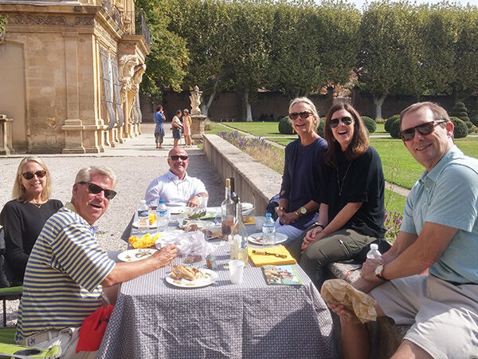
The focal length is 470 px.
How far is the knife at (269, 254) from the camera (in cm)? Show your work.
Opposite edges: (252, 251), (286, 256)
Actual span parallel to the image plane ~ 23.5 cm
Span in the image = sqrt((286 - 252)**2 + (256 - 251)**2) = 34 px
Distance from the camera = focal length * actual span / span in the image = 470 * 23.5 / 34 = 324.9 cm
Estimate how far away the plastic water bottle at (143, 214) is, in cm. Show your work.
Opposite edges: (142, 199), (144, 229)
Actual span parallel to the image plane ~ 25.1 cm
Span in the image = sqrt((144 - 142)**2 + (229 - 199)**2) = 30 px
Distance from the camera = focal length * actual span / span in the image = 470 * 25.1 / 30 = 393.2 cm
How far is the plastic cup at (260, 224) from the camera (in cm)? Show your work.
Opposite edges: (259, 215), (259, 231)
Actual span parallel to the image plane ~ 13.0 cm
Span in the image = 231 - 215 = 16 px
Distance from the camera = focal length * actual span / span in the image = 470 * 13.0 / 16 = 381.9 cm
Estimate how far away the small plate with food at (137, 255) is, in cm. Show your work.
Opposite edges: (117, 255), (155, 252)
Actual span parallel to the image plane ~ 26.4 cm
Span in the image = sqrt((155 - 117)**2 + (255 - 252)**2) = 38 px
Distance from the camera = focal length * actual span / span in the image = 470 * 26.4 / 38 = 326.5 cm
